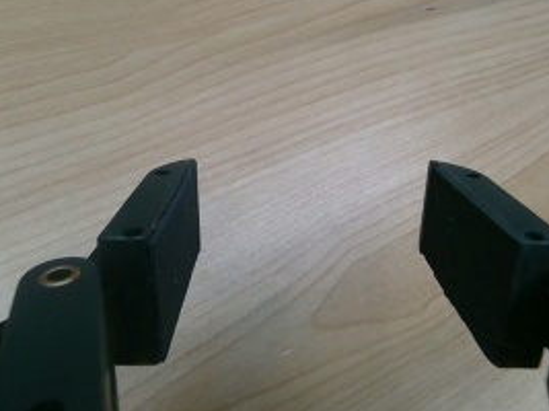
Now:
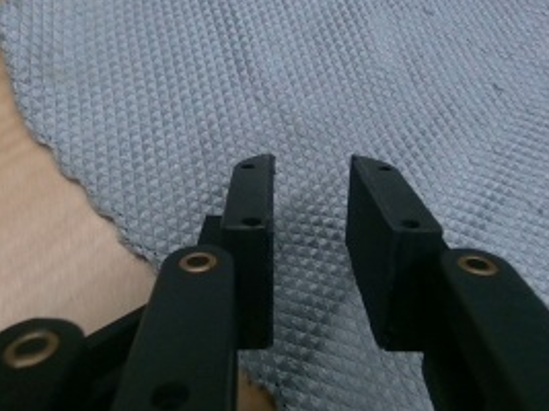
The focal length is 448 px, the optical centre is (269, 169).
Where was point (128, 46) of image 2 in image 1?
[491, 64]
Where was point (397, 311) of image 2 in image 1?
on the gripper
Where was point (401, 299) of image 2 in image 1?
on the gripper
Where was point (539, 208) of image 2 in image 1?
out of view
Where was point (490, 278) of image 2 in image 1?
on the gripper
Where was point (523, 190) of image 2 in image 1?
out of view
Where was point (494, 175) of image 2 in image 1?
out of view
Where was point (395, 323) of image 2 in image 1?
on the gripper
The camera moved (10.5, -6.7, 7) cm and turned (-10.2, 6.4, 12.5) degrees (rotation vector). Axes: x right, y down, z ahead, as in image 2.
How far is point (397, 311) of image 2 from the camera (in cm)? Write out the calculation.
In image 1: it moves with the camera, so can't triangulate
Depth by eye ≈ 7.3 cm
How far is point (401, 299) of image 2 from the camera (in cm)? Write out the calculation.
In image 1: it moves with the camera, so can't triangulate
Depth by eye ≈ 7.3 cm
